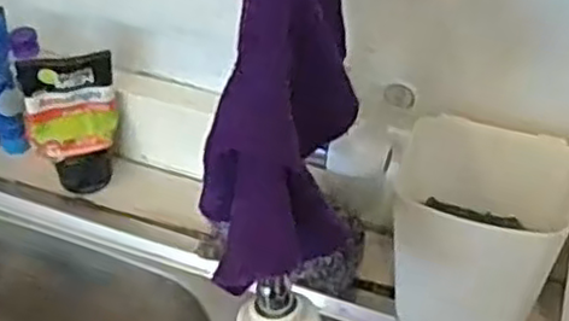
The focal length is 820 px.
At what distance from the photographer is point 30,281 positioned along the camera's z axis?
0.779 meters

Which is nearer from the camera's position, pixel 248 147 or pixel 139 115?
pixel 248 147

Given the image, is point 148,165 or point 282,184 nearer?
point 282,184

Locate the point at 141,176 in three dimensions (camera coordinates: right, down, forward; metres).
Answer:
(-0.129, 0.015, 0.734)

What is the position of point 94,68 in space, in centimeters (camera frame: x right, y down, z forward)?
(-15.4, -7.5, 65.9)

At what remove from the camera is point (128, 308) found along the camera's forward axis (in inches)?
31.98

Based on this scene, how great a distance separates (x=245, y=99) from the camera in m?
0.399

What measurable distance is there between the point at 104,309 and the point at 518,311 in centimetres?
42.0

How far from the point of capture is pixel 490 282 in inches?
21.72

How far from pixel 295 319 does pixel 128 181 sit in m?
0.338

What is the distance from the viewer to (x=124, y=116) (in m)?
0.713

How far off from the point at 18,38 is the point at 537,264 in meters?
0.443

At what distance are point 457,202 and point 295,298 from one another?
0.213 m

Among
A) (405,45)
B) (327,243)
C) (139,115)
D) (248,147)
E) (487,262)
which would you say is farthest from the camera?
(139,115)

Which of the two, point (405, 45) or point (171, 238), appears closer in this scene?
point (405, 45)

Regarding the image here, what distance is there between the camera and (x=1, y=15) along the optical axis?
0.688 metres

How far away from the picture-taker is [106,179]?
2.390 ft

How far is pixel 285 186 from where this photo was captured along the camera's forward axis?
0.405 metres

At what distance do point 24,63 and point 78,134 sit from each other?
0.261 ft

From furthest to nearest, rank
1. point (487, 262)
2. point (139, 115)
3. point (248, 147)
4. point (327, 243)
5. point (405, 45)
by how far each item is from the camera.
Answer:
point (139, 115) > point (405, 45) > point (487, 262) > point (327, 243) > point (248, 147)

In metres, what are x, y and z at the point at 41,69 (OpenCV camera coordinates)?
(-0.194, -0.073, 0.648)

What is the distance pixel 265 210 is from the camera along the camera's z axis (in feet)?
1.332
